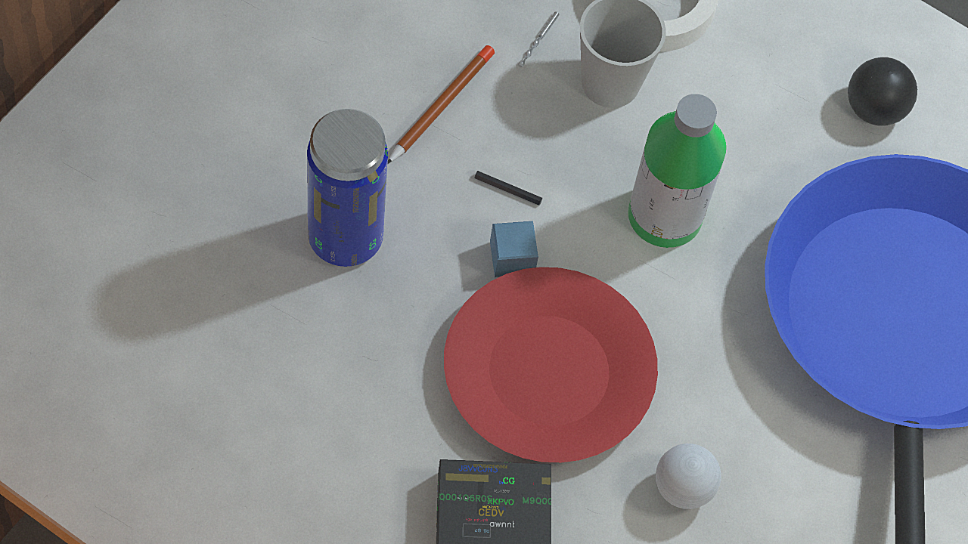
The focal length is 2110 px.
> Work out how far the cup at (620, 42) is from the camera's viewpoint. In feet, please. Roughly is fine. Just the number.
6
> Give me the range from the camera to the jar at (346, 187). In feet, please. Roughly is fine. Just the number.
5
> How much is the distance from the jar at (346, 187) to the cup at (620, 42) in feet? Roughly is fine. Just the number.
1
